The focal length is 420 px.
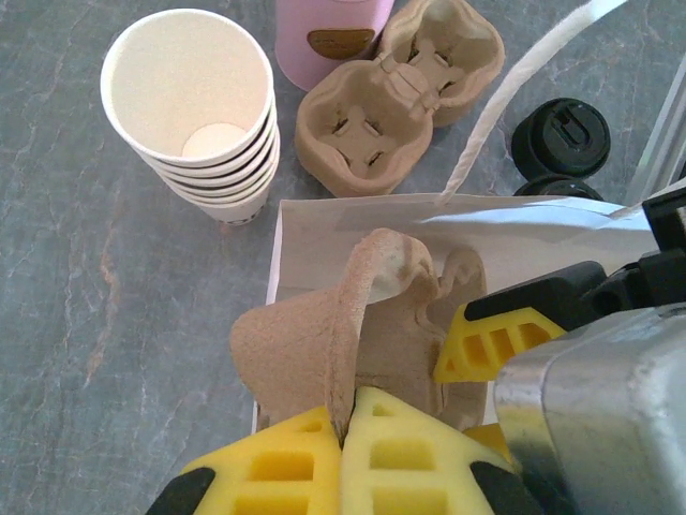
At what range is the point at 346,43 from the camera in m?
0.358

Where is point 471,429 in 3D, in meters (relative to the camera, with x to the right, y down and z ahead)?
(0.051, 0.066, 0.161)

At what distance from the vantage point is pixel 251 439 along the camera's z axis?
0.237 ft

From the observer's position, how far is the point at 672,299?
96 mm

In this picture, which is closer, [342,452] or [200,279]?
[342,452]

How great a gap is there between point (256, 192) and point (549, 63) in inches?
15.65

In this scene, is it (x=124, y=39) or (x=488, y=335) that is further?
(x=124, y=39)

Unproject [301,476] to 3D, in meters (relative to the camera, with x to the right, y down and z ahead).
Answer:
(-0.006, 0.037, 0.070)

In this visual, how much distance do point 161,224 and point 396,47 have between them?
27.5cm

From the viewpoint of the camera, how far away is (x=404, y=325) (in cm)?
15.7

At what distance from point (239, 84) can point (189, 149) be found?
8.1 centimetres

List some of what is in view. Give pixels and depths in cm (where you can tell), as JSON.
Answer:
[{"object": "pink cup", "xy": [333, 26], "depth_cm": 33.8}, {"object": "white paper bag", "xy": [323, 220]}, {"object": "brown pulp carrier", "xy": [312, 343], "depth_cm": 10.4}]

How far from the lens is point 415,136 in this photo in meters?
0.374

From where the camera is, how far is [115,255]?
390 mm

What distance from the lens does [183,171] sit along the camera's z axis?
0.233 metres

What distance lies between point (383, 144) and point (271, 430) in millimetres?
359

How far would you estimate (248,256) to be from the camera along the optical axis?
40.6 centimetres

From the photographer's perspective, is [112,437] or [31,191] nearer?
[112,437]
